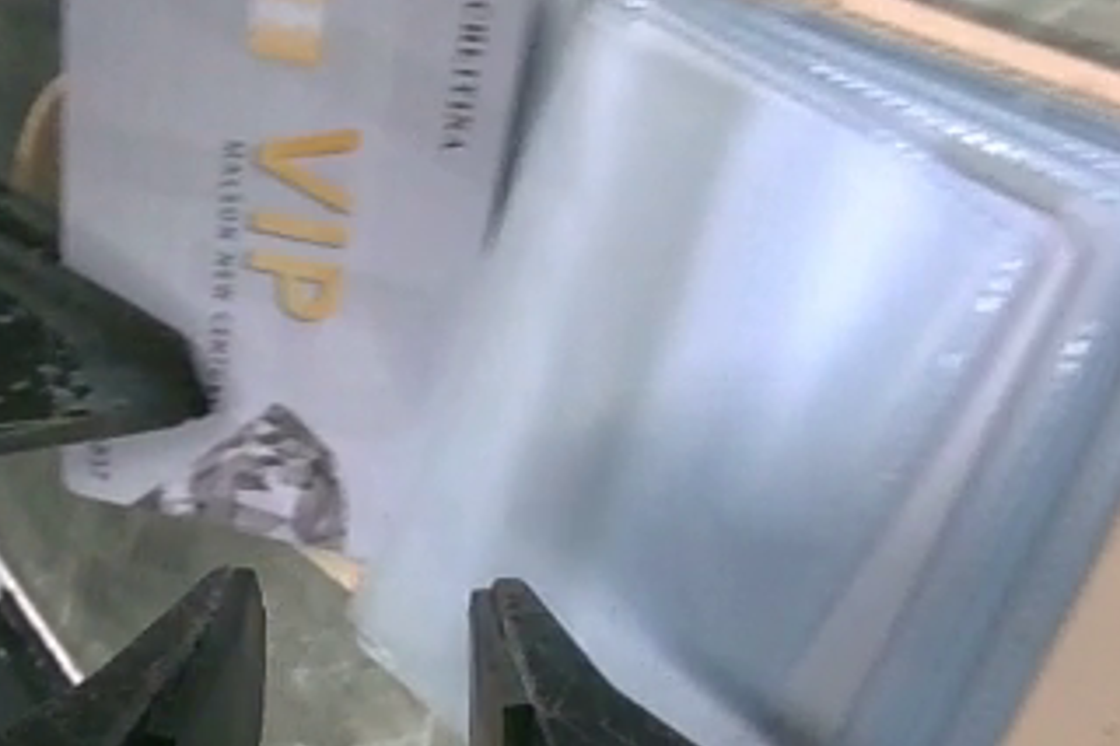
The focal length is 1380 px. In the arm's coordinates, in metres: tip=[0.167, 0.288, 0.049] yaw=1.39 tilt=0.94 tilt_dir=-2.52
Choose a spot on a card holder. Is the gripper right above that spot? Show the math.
Card holder: pixel (918, 365)
Where the gripper would land: (541, 524)
Error right in the image ≈ 0.045 m
Error up in the image ≈ 0.028 m
Image right, in the arm's axes = (cos(yaw), sin(yaw)) = (cos(1.39), sin(1.39)) = (0.180, 0.984)
Image up, in the arm's axes = (-sin(yaw), cos(yaw)) = (-0.984, 0.180)
Move = error right × image right + error up × image up = 0.045 × (0.180, 0.984) + 0.028 × (-0.984, 0.180) = (-0.019, 0.049) m
Target = tip + move = (0.167, 0.288) + (-0.019, 0.049) = (0.148, 0.337) m
Length of the move = √((-0.019)² + 0.049²) = 0.053 m
Lined up (within 0.02 m)? 0.053 ≥ 0.02, so no
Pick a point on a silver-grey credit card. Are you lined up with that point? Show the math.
Silver-grey credit card: pixel (271, 246)
Where the gripper would land: (541, 524)
Error right in the image ≈ -0.035 m
Error up in the image ≈ 0.031 m
Image right, in the arm's axes = (cos(yaw), sin(yaw)) = (cos(1.39), sin(1.39)) = (0.180, 0.984)
Image up, in the arm's axes = (-sin(yaw), cos(yaw)) = (-0.984, 0.180)
Move = error right × image right + error up × image up = -0.035 × (0.180, 0.984) + 0.031 × (-0.984, 0.180) = (-0.037, -0.029) m
Target = tip + move = (0.167, 0.288) + (-0.037, -0.029) = (0.130, 0.259) m
Length of the move = √((-0.037)² + (-0.029)²) = 0.047 m
Lined up (within 0.02 m)? 0.047 ≥ 0.02, so no
